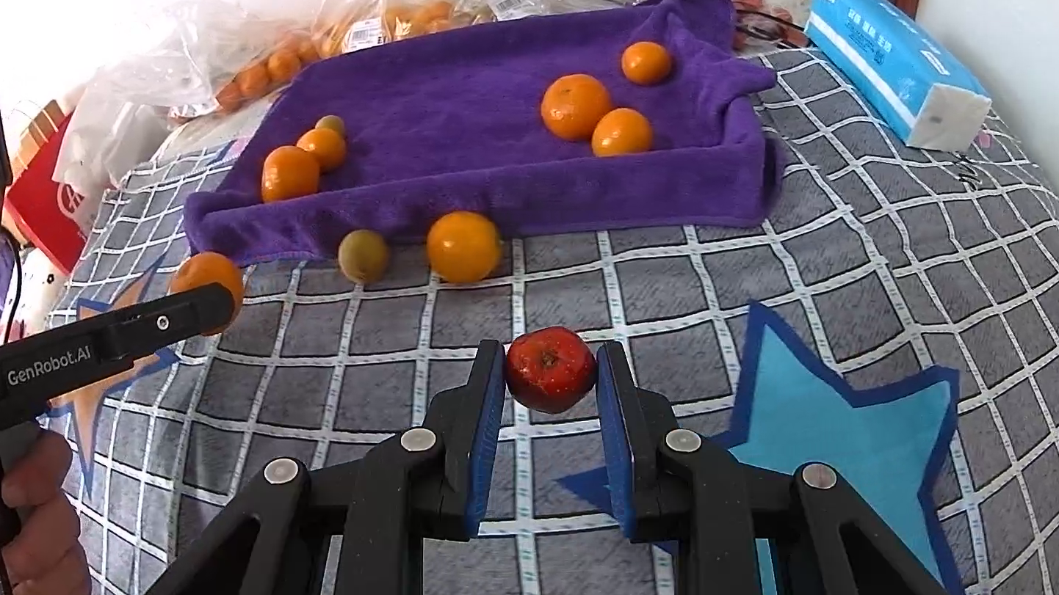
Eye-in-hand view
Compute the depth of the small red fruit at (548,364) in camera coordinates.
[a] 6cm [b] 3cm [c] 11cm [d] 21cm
[c]
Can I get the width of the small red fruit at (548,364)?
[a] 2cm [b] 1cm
[a]
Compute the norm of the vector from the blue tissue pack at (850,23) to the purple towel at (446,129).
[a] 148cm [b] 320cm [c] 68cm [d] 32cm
[d]
